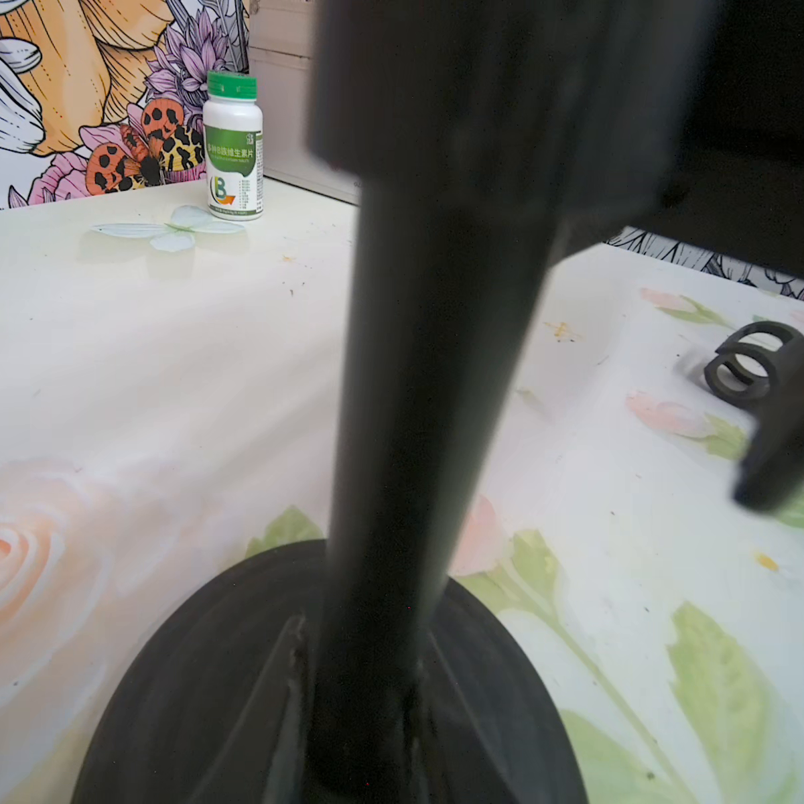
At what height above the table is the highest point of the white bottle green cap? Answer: about 0.104 meters
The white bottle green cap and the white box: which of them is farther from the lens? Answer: the white box
